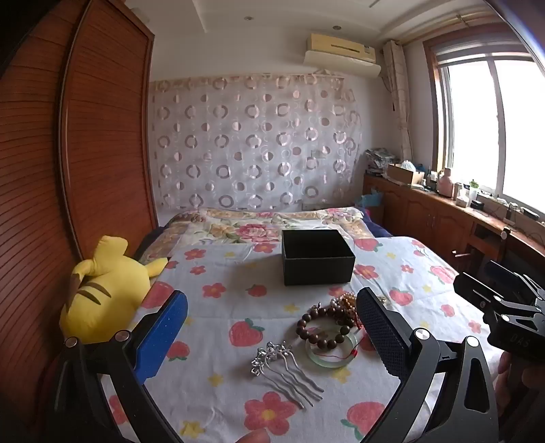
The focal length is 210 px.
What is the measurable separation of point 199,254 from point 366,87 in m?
2.55

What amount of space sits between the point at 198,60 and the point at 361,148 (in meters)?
2.10

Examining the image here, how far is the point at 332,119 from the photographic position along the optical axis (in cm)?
195.9

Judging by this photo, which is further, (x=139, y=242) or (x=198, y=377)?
(x=139, y=242)

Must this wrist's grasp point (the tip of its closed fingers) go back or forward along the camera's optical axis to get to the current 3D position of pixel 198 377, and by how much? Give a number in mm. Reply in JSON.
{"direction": "forward", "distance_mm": 66}

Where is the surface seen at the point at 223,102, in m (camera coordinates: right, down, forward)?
(-0.495, -1.320, 1.803)

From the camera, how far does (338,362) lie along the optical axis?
8.60 inches

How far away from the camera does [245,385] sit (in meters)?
0.19

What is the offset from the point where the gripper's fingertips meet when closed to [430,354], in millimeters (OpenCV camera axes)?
(55, 8, -83)

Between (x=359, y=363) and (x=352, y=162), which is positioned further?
(x=352, y=162)

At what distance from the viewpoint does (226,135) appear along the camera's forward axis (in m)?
1.95

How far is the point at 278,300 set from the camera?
1.101 feet

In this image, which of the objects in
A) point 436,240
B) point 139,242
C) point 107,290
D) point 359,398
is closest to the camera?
point 359,398

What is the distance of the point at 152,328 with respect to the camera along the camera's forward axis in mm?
70

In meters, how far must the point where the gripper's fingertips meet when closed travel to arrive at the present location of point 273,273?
0.28

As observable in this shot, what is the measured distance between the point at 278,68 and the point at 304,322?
2.34 m

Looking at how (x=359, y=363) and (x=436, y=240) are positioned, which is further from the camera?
(x=436, y=240)

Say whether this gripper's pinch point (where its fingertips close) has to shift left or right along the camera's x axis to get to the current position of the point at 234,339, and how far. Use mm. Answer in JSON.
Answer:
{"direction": "left", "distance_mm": 52}

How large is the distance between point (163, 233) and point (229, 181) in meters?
1.14

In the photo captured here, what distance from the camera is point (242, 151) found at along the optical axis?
6.659 ft

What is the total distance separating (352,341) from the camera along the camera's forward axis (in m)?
0.25

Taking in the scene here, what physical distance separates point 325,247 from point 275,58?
2.23m

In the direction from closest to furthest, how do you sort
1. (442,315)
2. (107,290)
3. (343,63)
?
(442,315), (107,290), (343,63)

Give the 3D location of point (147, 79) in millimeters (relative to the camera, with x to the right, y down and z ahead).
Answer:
(-787, -958, 880)

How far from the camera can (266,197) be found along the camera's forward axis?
2.25 metres

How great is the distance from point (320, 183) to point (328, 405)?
223.4 centimetres

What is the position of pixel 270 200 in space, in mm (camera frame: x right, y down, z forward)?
(-17, -338, 2262)
